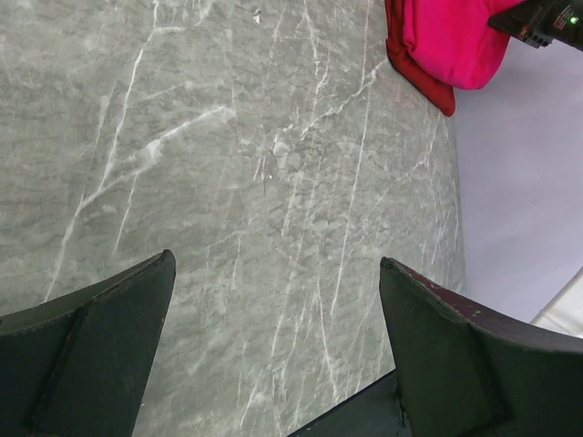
If I drew a straight line from the spot at (305, 15) to the spot at (107, 292), how long would it be? (Unit: millimeters) Tell me briefly. Roughly 414 millimetres in a straight line.
Depth to the spot at (88, 198), please. (Unit: millimeters) Tell me briefly. It's about 229 millimetres away.
Does the spot at (305, 15) sit beyond the 300 millimetres mark from the camera? Write 1 for yes and 0 for no. 1
So how far away from us is the spot at (194, 65) in this picture? (Unit: millimeters) Tell me briefly. Somewhere near 296 millimetres.
Under 92 millimetres from the camera, the spot at (88, 233)? Write 1 for yes and 0 for no. 0
Guess how far the spot at (107, 292) is from the lens. (Unit: millimeters) Tell me briefly. I'd estimate 99 millimetres.
Which one's further back, the spot at (365, 299) or the spot at (29, 228)? Tell me briefly. My answer is the spot at (365, 299).
